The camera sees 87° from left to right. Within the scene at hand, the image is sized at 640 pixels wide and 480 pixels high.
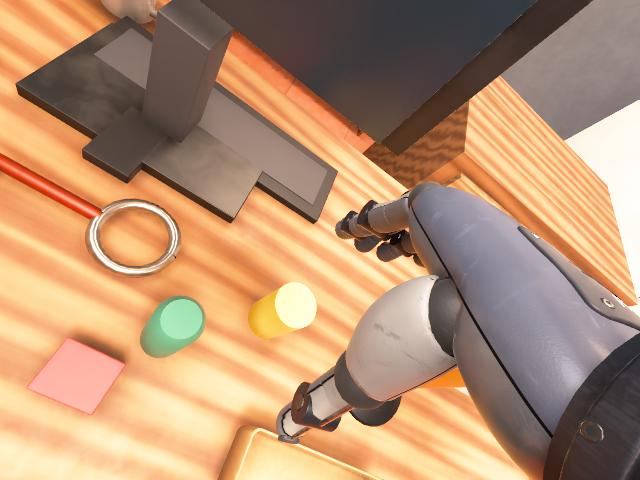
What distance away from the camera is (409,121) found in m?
0.361

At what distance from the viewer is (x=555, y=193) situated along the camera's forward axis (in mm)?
896

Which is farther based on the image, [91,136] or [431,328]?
[91,136]

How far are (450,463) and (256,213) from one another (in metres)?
0.515

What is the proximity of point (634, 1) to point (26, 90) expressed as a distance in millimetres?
2623

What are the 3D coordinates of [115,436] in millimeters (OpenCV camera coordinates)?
(-211, 202, 345)

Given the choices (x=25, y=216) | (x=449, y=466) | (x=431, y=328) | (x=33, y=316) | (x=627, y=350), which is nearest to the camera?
(x=627, y=350)

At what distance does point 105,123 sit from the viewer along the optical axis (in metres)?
0.438

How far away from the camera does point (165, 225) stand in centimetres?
44.0

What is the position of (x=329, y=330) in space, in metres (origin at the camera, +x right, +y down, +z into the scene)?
(0.015, 0.141, 0.521)

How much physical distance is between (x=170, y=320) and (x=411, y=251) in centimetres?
22.1

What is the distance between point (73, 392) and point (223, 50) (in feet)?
1.295

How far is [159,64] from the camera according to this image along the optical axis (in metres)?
0.387

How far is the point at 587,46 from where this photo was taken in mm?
1946

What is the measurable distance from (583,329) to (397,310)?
4.3cm

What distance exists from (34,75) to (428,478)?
30.69 inches

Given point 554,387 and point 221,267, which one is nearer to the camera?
point 554,387

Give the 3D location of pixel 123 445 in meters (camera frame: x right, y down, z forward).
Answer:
(-0.203, 0.212, 0.345)

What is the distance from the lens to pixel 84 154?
1.370 ft

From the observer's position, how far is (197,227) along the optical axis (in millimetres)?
472

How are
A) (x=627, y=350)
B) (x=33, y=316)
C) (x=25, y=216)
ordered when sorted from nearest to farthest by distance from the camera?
(x=627, y=350) < (x=33, y=316) < (x=25, y=216)

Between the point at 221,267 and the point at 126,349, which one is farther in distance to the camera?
the point at 221,267

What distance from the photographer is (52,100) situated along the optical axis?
41.4cm
